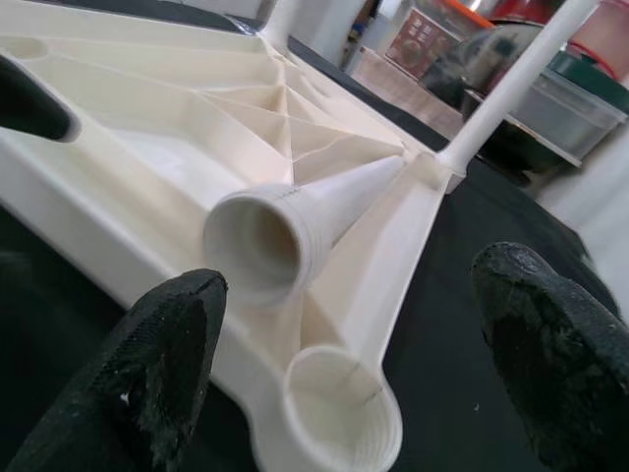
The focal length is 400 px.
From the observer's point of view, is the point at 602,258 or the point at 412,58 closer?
the point at 602,258

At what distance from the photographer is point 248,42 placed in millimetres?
525

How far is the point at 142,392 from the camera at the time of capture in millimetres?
61

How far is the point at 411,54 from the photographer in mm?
1322

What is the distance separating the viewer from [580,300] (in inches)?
2.70

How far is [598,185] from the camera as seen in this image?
35.48 inches

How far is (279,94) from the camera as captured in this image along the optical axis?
408 mm

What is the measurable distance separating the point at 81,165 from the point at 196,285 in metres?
0.128

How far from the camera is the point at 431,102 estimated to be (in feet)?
4.319

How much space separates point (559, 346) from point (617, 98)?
3.787 ft

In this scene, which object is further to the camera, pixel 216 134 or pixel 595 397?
pixel 216 134

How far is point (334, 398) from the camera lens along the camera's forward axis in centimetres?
15.5

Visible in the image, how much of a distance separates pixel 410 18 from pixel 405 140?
3.150ft

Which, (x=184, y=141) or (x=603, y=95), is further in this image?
(x=603, y=95)

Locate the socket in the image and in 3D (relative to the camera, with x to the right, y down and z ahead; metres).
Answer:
[339, 408], at (0.010, 0.069, 0.153)

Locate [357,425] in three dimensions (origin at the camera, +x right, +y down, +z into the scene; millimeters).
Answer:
(17, 73, 150)

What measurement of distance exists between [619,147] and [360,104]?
0.745m

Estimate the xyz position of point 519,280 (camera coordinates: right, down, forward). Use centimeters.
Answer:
(4.1, 1.0, 7.9)
